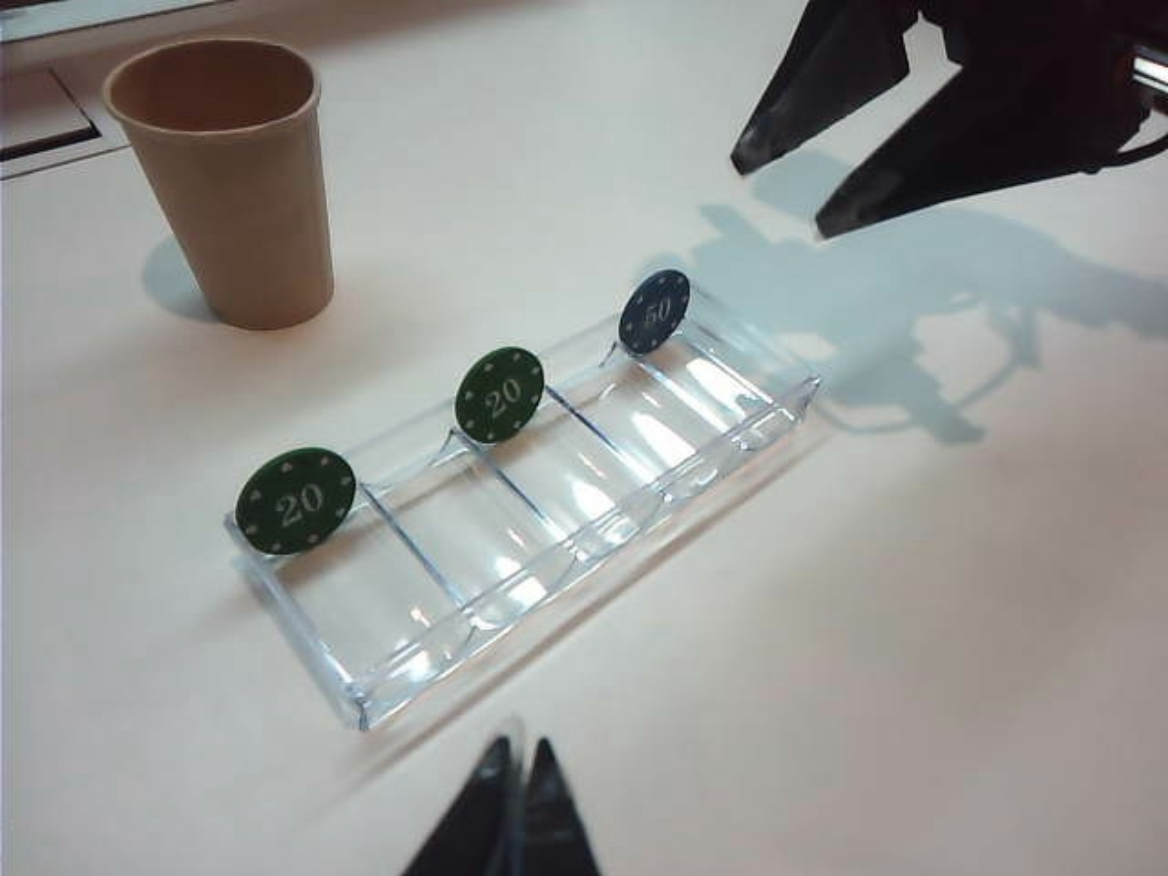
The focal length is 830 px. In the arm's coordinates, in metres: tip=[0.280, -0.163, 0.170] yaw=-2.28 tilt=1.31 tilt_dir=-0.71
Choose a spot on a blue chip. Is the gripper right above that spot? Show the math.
Blue chip: at (654, 311)
Going straight down, the gripper lands: below the image
Offset right in the image ≈ 0.029 m
Offset up in the image ≈ 0.246 m
Image right, in the arm's axes = (cos(yaw), sin(yaw)) = (cos(-2.28), sin(-2.28)) = (-0.651, -0.759)
Image up, in the arm's axes = (-sin(yaw), cos(yaw)) = (0.759, -0.651)
Move = offset right * image right + offset up * image up = 0.029 * (-0.651, -0.759) + 0.246 * (0.759, -0.651) = (0.168, -0.182) m
New position = tip + move = (0.280, -0.163) + (0.168, -0.182) = (0.448, -0.345) m
Length of the move = sqrt(0.168^2 + (-0.182)^2) = 0.248 m
Lined up (within 0.02 m)? 0.248 >= 0.02, so no
